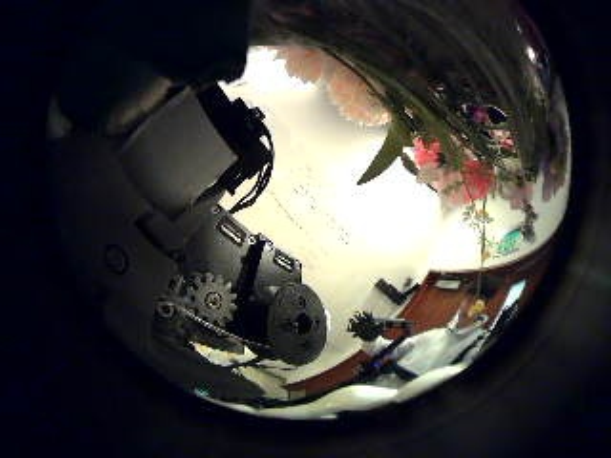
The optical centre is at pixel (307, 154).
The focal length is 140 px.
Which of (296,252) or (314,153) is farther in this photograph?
(314,153)

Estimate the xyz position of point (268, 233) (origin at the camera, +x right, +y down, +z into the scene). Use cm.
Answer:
(-34.9, 69.9, 115.9)

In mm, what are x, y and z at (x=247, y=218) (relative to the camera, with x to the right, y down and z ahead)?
(-555, 585, 1204)

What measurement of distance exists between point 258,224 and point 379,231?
3.749ft

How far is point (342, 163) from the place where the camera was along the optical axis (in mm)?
1540

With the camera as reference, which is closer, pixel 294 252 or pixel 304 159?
pixel 294 252

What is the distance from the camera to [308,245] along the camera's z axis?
1135mm

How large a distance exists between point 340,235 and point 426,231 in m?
1.084

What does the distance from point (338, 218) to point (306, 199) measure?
1.159 feet

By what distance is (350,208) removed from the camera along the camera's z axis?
130.8 centimetres

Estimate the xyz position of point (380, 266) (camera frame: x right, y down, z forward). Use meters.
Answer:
(0.697, 1.061, 1.056)

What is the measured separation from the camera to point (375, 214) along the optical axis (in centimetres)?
129.1

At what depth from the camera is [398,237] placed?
1191 mm

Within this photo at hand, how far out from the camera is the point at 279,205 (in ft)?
4.234

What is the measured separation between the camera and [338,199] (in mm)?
1347

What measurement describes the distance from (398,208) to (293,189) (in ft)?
3.714

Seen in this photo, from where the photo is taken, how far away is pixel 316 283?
976mm

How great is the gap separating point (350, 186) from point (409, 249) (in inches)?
38.24

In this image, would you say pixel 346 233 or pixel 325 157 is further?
pixel 325 157

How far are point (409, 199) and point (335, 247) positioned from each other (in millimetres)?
1000

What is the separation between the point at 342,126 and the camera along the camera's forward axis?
5.871ft
